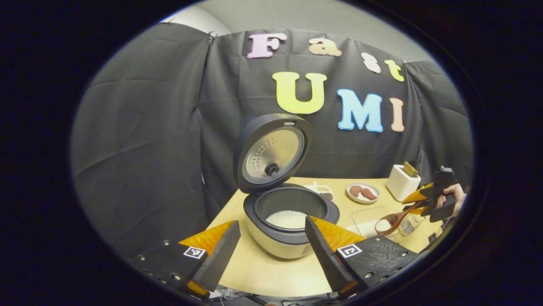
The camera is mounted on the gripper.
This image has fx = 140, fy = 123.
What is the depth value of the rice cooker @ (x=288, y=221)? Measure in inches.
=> Maybe 16.1 inches.
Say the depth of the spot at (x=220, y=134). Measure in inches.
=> Its depth is about 34.9 inches.
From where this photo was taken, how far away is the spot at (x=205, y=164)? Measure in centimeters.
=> It's about 94.2 centimeters away.
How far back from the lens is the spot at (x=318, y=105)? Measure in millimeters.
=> It's 773 millimeters away.
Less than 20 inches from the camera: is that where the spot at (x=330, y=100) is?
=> nope
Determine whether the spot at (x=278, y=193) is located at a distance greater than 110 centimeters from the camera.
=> nope
